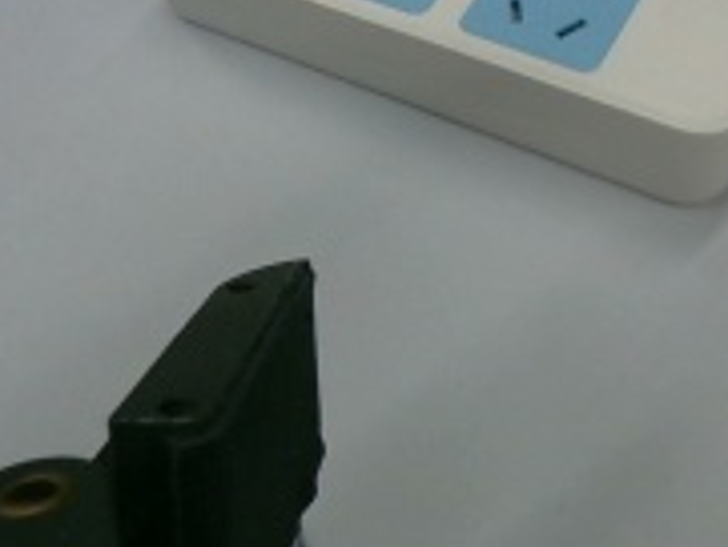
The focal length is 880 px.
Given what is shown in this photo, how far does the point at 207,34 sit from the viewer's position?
0.829ft

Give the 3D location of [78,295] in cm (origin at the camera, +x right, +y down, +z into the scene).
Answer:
(-6.7, 0.5, 21.8)

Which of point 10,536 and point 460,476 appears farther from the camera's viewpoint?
point 460,476

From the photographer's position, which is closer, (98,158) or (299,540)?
(299,540)

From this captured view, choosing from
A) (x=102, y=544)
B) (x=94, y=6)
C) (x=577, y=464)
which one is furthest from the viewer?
(x=94, y=6)

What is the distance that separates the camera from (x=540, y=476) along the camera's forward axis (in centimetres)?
17.6

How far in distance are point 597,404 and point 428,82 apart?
8.7 centimetres

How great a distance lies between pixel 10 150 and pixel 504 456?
155 mm

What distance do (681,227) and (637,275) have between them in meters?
0.017

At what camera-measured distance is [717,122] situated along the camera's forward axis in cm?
17.1

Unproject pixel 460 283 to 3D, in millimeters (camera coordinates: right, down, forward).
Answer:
(23, 2, 201)

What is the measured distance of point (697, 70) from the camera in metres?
0.177

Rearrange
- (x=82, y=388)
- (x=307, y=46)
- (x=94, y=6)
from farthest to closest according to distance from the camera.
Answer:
(x=94, y=6)
(x=307, y=46)
(x=82, y=388)

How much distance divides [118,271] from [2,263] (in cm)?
3.1

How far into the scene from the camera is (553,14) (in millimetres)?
192

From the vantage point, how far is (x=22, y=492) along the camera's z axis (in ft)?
0.236

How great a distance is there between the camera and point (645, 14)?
18.7 centimetres

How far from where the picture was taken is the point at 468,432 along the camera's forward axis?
7.21 inches

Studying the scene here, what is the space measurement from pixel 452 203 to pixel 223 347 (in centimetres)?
13.5

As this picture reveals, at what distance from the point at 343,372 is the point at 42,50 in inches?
5.43

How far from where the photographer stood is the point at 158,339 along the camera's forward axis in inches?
8.18

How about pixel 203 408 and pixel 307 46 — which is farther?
pixel 307 46

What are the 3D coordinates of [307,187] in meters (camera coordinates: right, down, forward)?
(-0.013, -0.022, 0.222)
